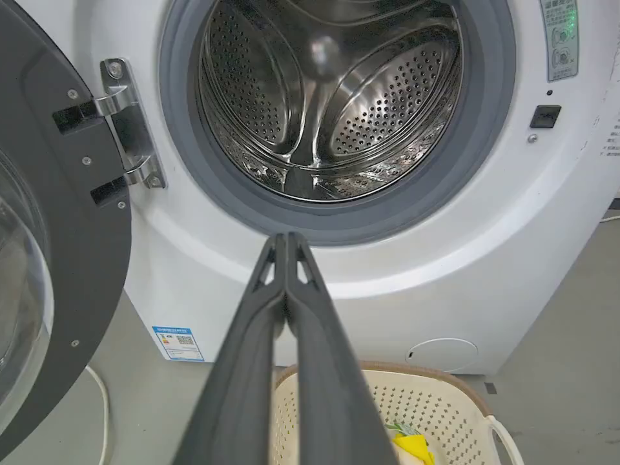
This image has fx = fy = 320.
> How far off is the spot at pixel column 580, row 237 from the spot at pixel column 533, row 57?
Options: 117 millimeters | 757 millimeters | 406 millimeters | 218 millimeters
218 millimeters
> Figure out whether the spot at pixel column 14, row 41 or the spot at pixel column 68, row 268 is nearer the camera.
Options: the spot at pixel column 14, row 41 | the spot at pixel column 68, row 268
the spot at pixel column 14, row 41
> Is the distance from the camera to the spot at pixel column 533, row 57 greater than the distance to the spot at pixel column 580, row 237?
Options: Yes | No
No
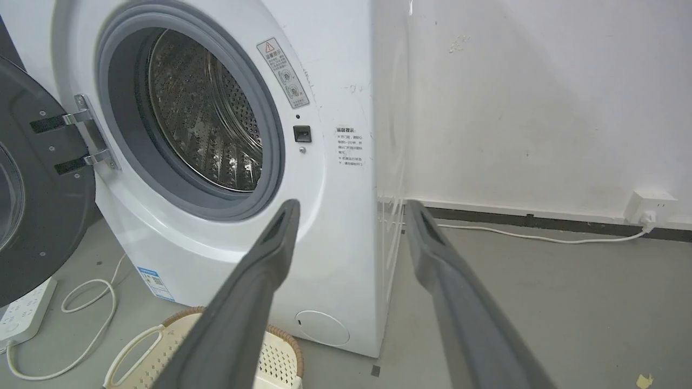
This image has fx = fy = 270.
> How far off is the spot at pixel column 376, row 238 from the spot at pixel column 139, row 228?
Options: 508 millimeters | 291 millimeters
508 millimeters
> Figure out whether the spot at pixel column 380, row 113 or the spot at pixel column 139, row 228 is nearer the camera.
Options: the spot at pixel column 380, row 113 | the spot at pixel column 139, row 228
the spot at pixel column 380, row 113
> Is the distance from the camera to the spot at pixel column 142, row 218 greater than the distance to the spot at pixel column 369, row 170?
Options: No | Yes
Yes
